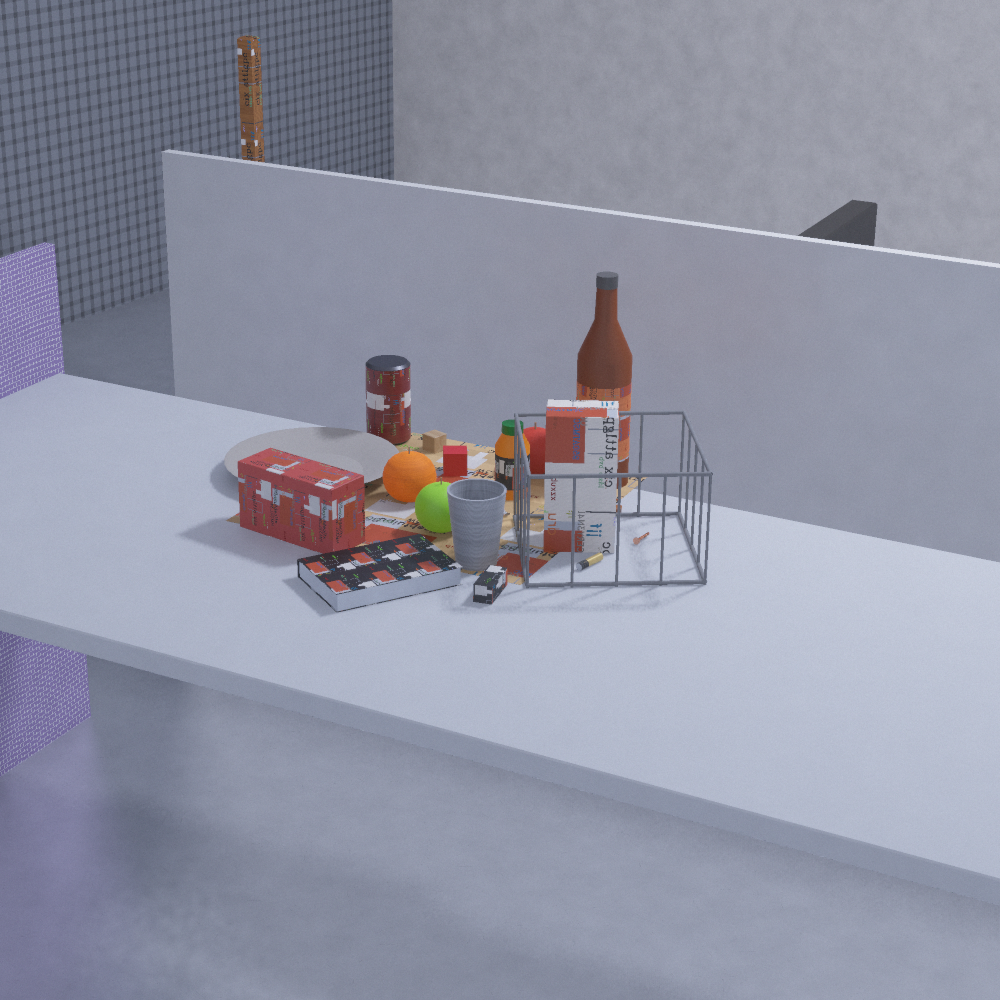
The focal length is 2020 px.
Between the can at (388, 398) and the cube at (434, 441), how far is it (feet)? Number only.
0.3
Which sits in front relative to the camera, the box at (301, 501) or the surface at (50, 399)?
box at (301, 501)
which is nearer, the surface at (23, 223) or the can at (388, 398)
can at (388, 398)
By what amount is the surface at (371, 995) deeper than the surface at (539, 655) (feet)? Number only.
1.4
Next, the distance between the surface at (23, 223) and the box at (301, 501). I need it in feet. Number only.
10.0
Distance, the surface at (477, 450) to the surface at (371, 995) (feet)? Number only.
2.6
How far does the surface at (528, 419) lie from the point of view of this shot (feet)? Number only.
10.7
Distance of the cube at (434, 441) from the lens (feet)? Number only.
9.6
